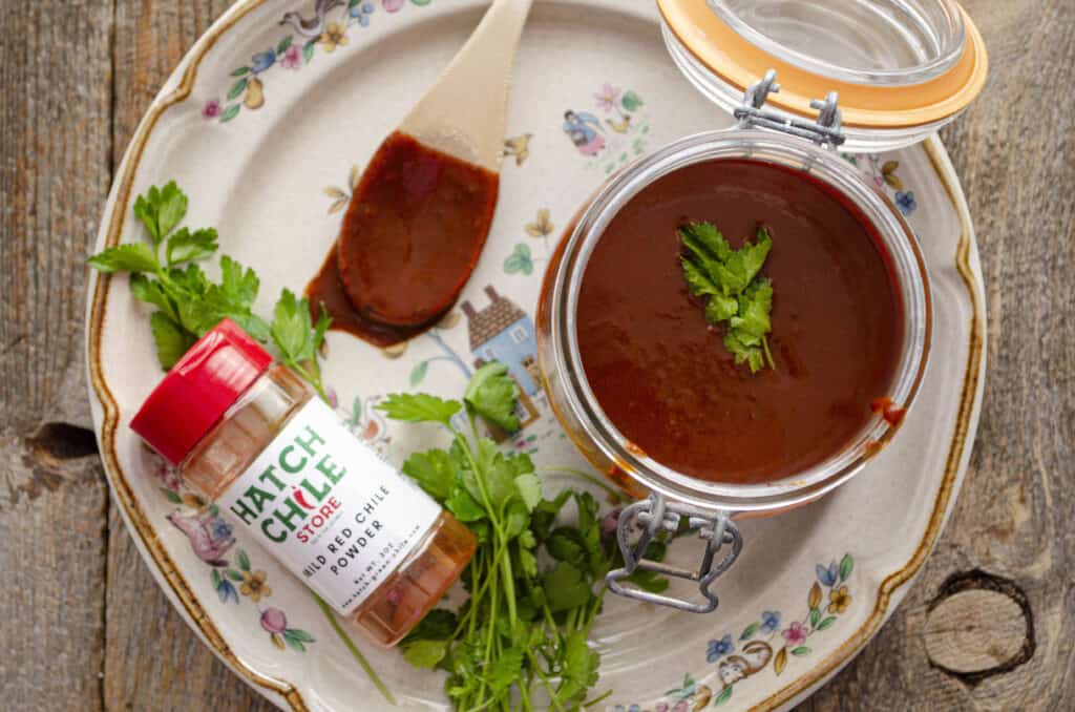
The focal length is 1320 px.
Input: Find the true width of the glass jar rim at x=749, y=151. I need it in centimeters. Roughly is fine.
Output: Just about 11 centimeters.
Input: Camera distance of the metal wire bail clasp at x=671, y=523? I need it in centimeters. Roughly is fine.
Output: 35 centimeters or so.
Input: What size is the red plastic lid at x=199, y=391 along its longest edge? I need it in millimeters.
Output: Best guess, 40 millimeters.
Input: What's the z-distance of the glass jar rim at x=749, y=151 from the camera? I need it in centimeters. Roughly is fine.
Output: Estimated at 37 centimeters.
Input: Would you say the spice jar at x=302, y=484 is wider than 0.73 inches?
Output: Yes.
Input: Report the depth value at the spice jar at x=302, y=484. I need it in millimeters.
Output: Maybe 372 millimeters.
